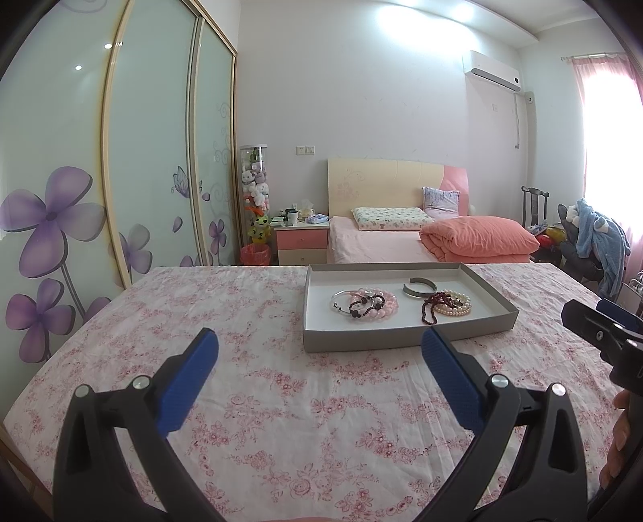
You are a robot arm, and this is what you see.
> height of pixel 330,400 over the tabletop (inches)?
It's 0.0 inches up.
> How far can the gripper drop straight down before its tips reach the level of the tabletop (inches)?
I'd estimate 5.2 inches.
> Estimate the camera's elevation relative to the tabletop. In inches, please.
The camera is at 8.4 inches.
